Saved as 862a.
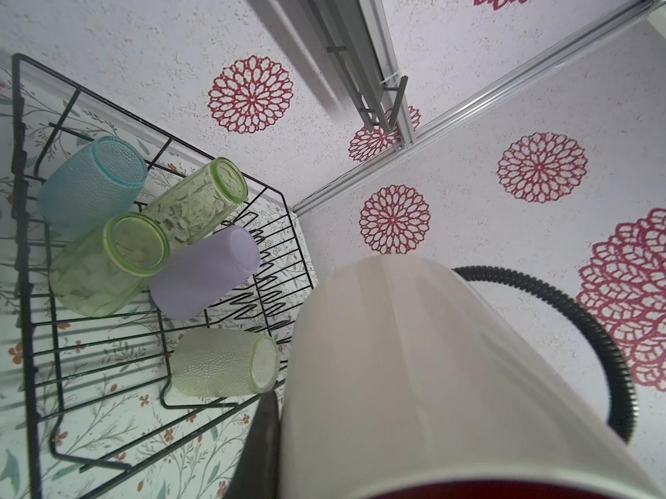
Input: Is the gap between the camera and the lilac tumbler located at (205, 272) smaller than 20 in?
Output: yes
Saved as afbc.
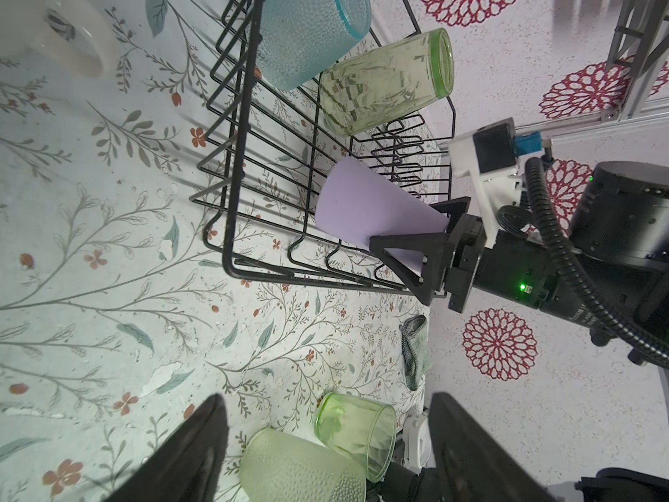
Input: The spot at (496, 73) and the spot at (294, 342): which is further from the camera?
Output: The spot at (496, 73) sits farther back.
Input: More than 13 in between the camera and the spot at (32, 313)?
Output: no
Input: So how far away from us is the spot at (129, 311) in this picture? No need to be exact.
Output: I'd estimate 8 in.
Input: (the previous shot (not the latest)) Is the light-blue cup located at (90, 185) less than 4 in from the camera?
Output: no
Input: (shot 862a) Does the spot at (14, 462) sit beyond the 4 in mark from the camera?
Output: yes
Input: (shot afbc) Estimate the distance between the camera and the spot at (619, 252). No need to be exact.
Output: About 8 in.
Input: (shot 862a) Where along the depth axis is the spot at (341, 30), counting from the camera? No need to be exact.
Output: Approximately 14 in.
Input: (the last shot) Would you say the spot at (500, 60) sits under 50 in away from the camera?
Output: yes
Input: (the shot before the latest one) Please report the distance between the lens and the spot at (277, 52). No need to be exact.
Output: 19 in, roughly.
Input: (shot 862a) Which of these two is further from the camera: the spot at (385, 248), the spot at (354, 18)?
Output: I'd go with the spot at (385, 248).
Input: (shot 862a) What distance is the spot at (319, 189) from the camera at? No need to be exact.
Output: 38 in from the camera.
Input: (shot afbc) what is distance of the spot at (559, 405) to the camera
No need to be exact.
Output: I'd say 26 in.
